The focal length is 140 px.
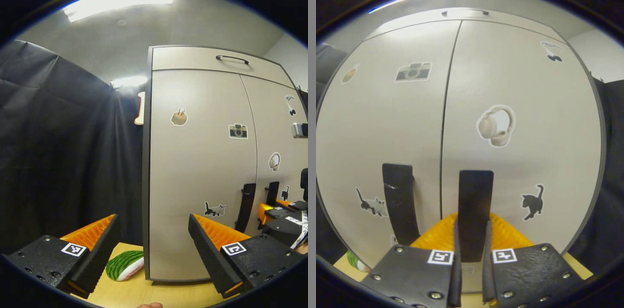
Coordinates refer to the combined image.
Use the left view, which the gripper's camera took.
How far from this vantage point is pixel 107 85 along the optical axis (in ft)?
2.992

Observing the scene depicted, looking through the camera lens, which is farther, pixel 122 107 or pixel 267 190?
pixel 122 107

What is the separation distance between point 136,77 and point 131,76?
7.0cm

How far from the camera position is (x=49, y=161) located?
46.7cm

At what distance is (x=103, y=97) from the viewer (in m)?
0.895

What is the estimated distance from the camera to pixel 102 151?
972mm

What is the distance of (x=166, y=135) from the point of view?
0.291 m

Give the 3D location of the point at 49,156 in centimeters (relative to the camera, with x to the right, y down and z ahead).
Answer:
(-45.2, 0.7, 46.9)

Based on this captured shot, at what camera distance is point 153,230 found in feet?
0.926

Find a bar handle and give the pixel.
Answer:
(232, 58)

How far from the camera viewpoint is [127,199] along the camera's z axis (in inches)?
40.35

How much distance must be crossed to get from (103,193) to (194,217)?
37.27 inches

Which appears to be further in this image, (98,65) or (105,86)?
(98,65)

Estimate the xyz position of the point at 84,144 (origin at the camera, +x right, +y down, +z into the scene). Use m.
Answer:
(-0.415, -0.063, 0.737)

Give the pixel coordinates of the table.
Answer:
(145, 293)

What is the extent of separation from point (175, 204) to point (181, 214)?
3.2 centimetres

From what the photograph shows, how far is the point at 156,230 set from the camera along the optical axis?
28.1 cm

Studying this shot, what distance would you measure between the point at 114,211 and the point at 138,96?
110.7 cm

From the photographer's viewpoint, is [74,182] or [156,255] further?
[74,182]

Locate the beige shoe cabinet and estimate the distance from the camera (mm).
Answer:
(201, 171), 275 mm
